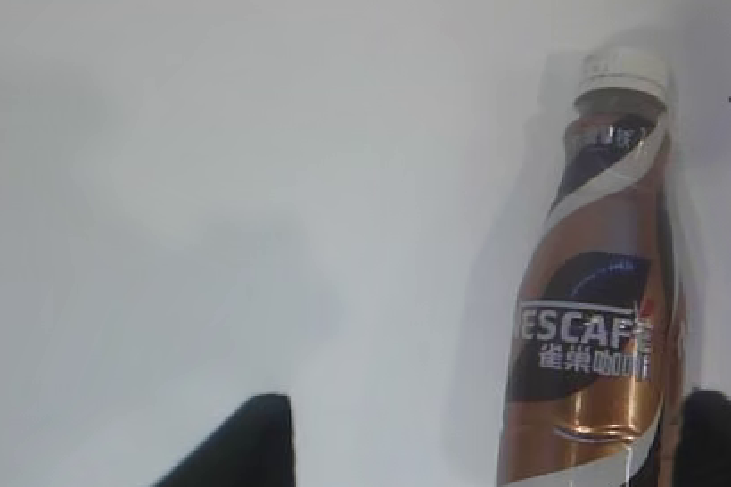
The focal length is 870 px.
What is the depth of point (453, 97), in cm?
35.0
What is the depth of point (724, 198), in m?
0.329
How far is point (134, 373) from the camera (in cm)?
35.0
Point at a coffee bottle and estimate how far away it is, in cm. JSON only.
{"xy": [594, 343], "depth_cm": 27.1}
